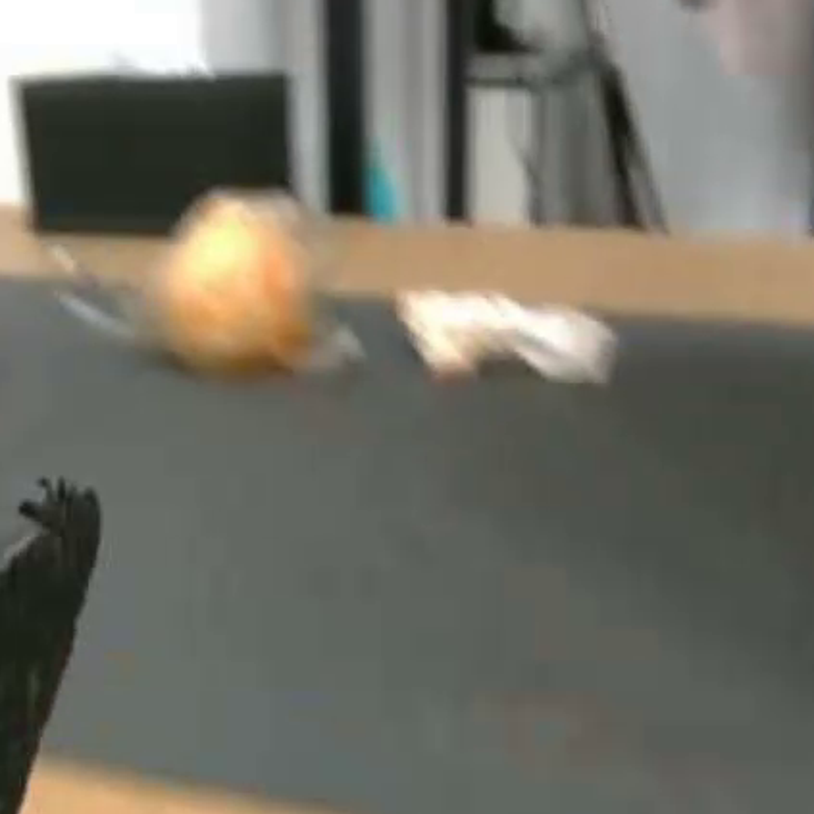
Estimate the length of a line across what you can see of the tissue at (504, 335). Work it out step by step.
Real span ≈ 10.8 cm
Edges: (406, 329), (616, 342)
Span in the image = √((616 − 406)² + (342 − 329)²) = 210 px
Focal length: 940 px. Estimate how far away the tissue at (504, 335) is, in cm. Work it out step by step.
Depth = focal length × real span / span in the image = 940 × 10.8 / 210 = 48.3 cm
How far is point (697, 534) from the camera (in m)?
0.34
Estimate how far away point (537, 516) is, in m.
0.35
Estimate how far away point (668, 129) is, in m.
2.94
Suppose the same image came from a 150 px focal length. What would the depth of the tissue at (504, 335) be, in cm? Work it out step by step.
Depth = focal length × real span / span in the image = 150 × 10.8 / 210 = 7.7 cm
